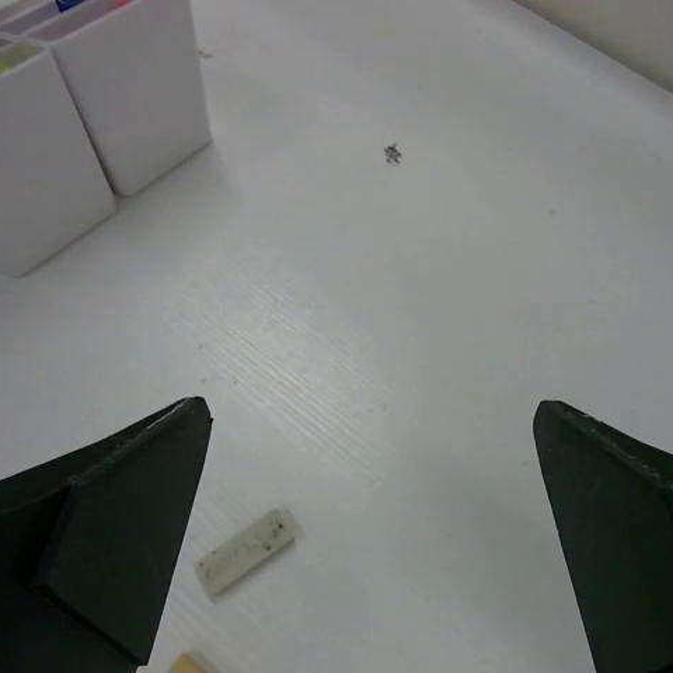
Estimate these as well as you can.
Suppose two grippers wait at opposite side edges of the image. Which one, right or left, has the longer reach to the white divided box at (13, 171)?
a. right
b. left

a

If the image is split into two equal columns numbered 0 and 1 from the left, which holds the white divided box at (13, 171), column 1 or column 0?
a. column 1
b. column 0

b

